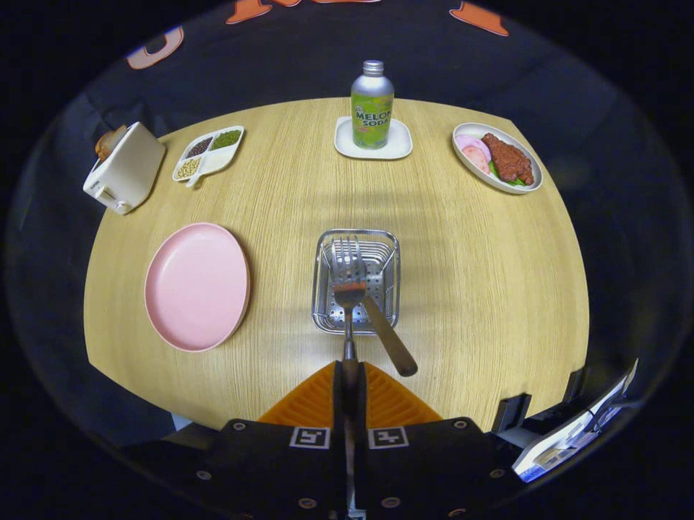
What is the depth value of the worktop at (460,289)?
Its depth is about 28.1 centimetres.
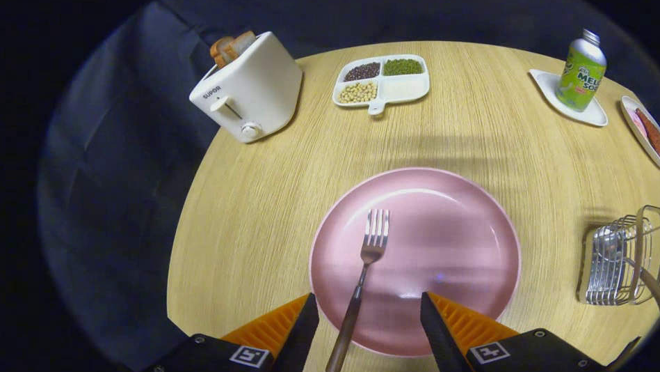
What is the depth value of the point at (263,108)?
Its depth is about 33.7 centimetres.
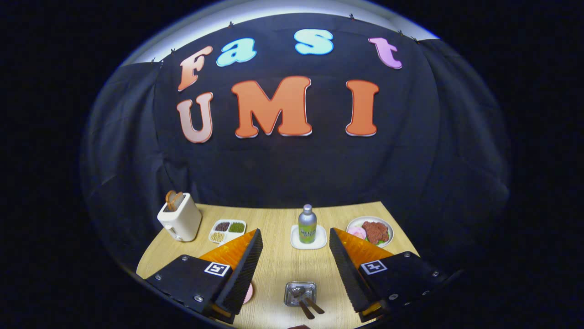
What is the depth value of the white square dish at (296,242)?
Its depth is about 49.1 centimetres.
